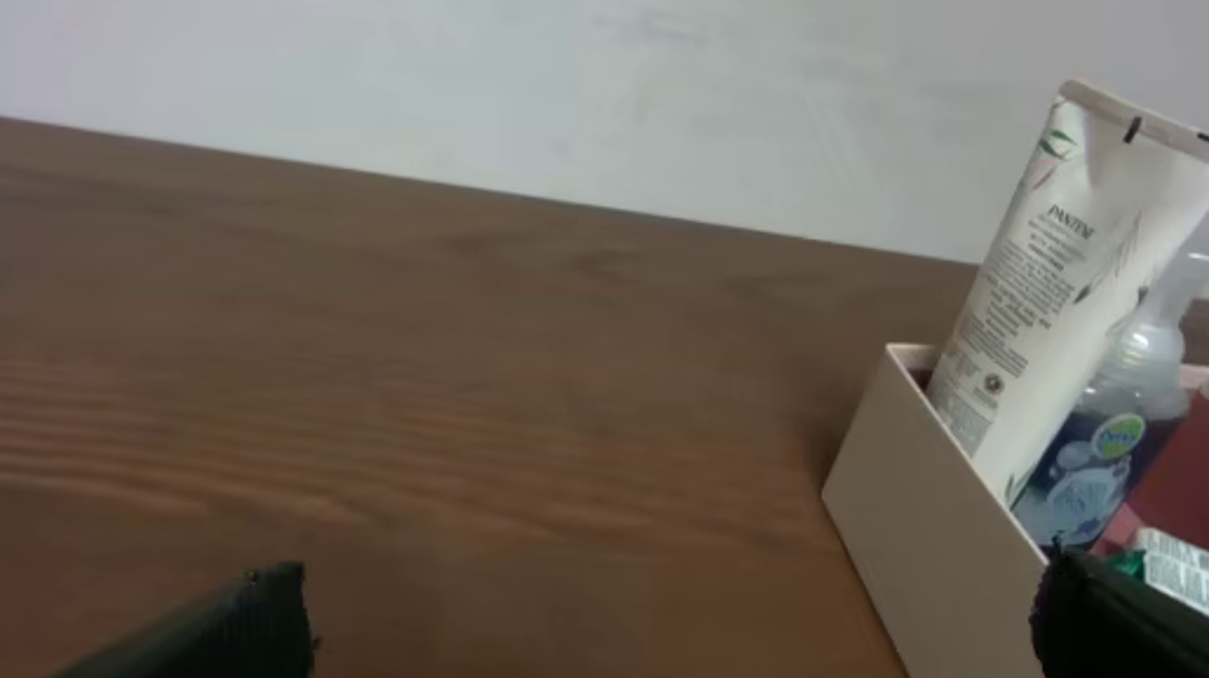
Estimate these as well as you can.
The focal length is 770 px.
Reading the picture as a north-up map, is the tube further north than the bottle seen at (1130,409)?
yes
Would shoving the tube rightward bring it closer to the middle of the picture?
no
Compared with panning left, does panning the camera right carry more or less chance of the bottle seen at (1130,409) blocking the middle of the view?
more
To slide the tube toward the centre of the photo, which side of it should I push, right or left?
right
